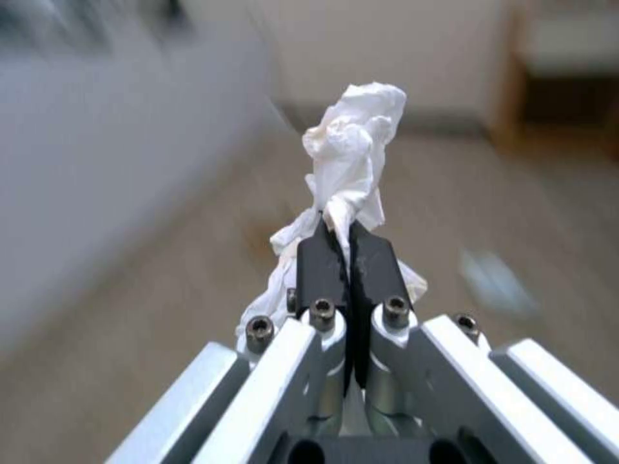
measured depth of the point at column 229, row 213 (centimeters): 63.7
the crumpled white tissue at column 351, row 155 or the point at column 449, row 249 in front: crumpled white tissue at column 351, row 155
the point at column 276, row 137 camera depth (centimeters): 85.7
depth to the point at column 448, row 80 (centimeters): 120.8
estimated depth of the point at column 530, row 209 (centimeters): 67.7
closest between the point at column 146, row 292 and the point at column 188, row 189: point at column 146, row 292
